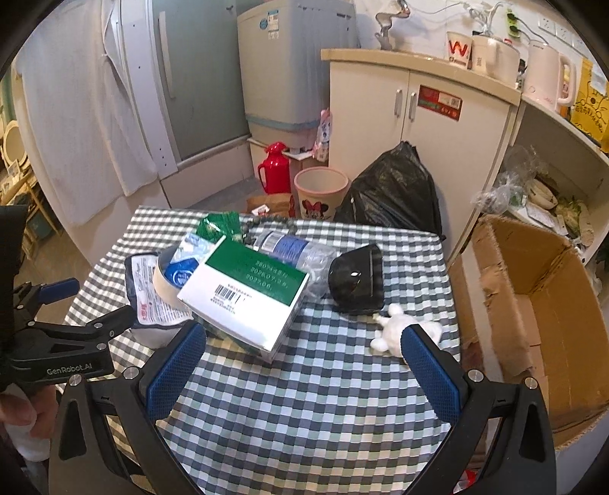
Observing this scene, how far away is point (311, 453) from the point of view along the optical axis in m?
0.16

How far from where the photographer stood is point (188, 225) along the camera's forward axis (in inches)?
14.35

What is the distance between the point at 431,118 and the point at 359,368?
735mm

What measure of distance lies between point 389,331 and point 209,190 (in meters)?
1.38

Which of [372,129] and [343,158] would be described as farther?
[343,158]

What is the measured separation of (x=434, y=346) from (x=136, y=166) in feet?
4.13

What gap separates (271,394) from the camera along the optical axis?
0.20 m

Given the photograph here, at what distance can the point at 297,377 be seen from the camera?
21.0 centimetres

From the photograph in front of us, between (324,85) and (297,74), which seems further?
(324,85)

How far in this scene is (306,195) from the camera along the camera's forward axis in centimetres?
95.1

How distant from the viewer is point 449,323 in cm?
22.3

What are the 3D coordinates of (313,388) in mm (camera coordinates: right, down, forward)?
(8, 127, 202)

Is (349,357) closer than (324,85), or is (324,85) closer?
(349,357)

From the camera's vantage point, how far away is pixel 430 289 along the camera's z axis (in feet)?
0.86

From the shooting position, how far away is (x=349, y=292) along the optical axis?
0.775 feet

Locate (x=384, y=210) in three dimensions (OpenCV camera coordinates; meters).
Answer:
(0.264, -0.149, 0.737)

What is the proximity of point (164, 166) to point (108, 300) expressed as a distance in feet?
3.42

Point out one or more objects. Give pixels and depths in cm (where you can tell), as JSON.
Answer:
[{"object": "table", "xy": [324, 400], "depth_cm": 19.2}, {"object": "open cardboard box", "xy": [541, 305]}]
